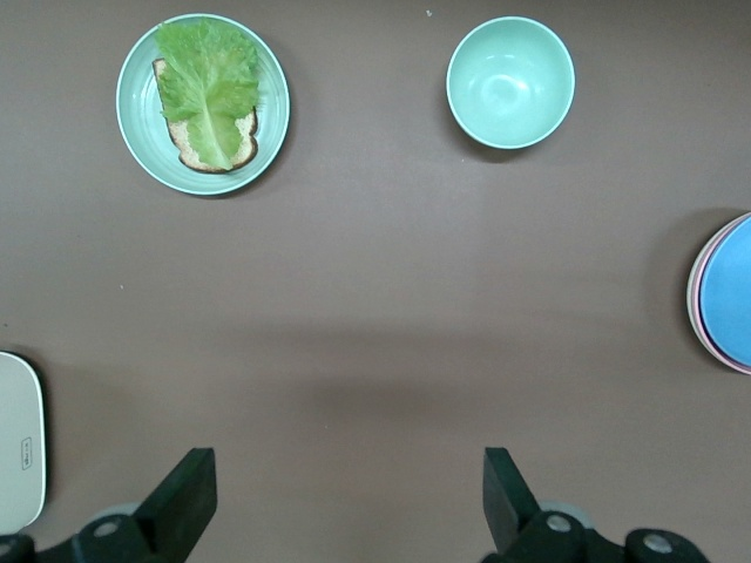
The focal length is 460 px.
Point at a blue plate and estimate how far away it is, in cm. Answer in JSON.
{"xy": [725, 282], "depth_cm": 52.9}
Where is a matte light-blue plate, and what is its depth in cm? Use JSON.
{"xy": [142, 122], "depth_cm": 52.9}
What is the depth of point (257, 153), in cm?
53.2
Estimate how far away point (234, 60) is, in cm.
50.5
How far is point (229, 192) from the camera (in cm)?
54.7
